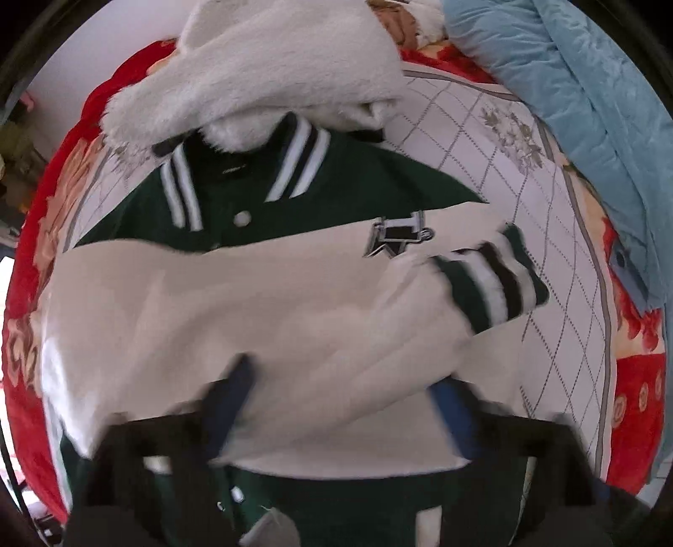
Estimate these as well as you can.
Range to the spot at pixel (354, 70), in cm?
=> 17.5 cm
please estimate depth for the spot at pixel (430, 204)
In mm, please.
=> 240 mm
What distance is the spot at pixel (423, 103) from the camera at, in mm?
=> 300 mm
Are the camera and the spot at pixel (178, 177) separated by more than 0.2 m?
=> Yep
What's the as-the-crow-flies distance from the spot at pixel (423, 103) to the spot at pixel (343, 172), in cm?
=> 20.8 cm
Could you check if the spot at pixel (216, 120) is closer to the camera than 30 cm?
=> Yep
